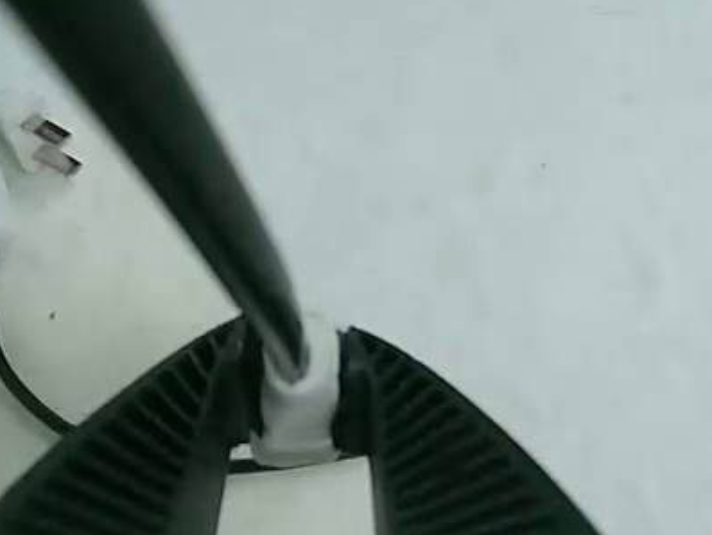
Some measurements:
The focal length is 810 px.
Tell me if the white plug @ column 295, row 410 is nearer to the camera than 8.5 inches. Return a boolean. true
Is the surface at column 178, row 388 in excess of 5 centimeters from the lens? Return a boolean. true
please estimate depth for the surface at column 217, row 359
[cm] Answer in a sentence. In camera coordinates, the surface at column 217, row 359 has a depth of 11.6 centimeters.
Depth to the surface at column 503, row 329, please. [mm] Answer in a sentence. From where the picture was taken, the surface at column 503, row 329 is about 221 millimeters away.
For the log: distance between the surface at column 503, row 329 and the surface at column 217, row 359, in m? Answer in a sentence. distance from the surface at column 503, row 329 to the surface at column 217, row 359 is roughly 0.121 meters
